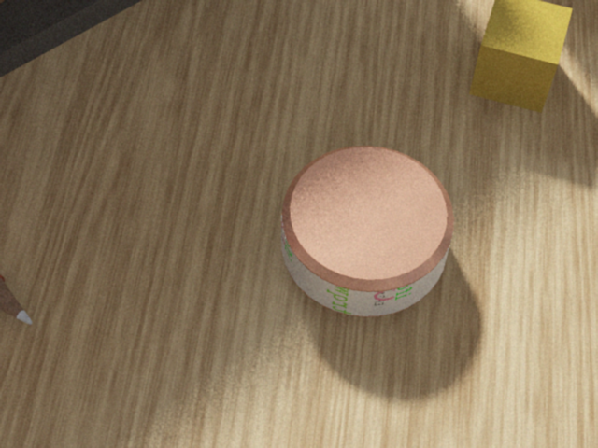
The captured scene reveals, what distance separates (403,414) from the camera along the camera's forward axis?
0.52 metres

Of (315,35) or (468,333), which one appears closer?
(468,333)

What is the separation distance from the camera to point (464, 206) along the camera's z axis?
0.58 m

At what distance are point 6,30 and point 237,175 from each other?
158mm

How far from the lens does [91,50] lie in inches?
24.77

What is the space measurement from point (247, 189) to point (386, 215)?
0.09m

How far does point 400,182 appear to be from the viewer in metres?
0.54

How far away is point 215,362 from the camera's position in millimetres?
527

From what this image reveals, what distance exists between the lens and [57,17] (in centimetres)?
61.9

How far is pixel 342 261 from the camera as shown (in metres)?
0.52

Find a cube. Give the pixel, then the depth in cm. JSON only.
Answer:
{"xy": [520, 52], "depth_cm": 58.0}

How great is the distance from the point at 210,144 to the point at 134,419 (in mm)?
163

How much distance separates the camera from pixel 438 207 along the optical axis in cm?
53.5

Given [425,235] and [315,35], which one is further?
[315,35]

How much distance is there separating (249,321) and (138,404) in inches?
2.66

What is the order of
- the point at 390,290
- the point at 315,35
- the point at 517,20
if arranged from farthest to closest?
the point at 315,35
the point at 517,20
the point at 390,290

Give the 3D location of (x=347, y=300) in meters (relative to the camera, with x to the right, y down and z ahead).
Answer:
(0.023, 0.037, 0.525)

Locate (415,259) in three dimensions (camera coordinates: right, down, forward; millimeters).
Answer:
(56, 17, 519)
